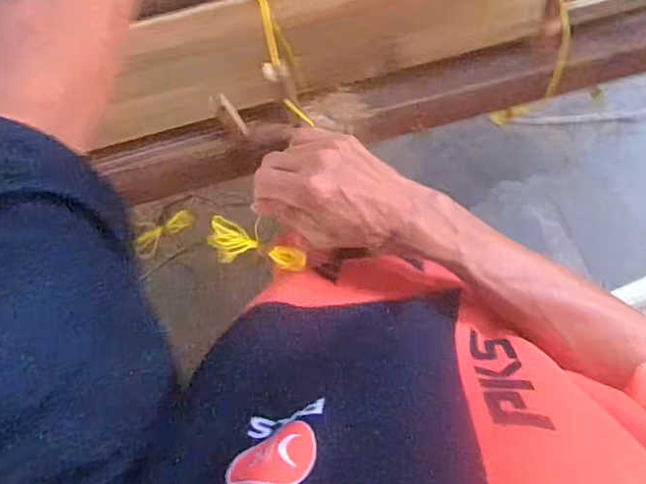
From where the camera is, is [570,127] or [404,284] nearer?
[404,284]

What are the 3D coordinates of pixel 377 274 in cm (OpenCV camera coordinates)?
(4.3, 2.5, 42.0)

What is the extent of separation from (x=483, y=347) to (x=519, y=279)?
0.05m

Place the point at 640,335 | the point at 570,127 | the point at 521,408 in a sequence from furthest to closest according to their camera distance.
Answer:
1. the point at 570,127
2. the point at 640,335
3. the point at 521,408

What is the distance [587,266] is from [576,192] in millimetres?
206

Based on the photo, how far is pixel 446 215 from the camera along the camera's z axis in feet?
1.19

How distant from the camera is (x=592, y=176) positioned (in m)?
1.25

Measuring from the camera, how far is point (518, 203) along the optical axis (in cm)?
125.2

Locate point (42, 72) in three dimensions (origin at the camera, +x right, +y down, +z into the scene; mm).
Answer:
(-126, -77, 254)

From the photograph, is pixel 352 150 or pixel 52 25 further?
pixel 352 150

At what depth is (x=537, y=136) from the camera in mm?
1206

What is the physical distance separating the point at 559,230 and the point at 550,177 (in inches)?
4.99

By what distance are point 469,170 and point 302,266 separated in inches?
36.28

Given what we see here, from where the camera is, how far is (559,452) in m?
0.24

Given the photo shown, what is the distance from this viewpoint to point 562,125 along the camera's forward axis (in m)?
1.19

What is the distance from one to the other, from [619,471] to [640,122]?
119.3 centimetres

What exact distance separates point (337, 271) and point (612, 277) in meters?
1.15

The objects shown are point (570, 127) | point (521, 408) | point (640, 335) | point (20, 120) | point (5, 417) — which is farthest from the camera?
point (570, 127)

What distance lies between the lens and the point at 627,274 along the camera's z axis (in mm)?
1318

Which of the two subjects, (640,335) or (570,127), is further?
(570,127)

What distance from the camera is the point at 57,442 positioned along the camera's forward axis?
8.93 inches

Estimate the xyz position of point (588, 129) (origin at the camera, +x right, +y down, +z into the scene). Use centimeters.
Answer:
(60.2, -25.5, 119.8)

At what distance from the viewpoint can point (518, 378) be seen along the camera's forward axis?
0.31 metres
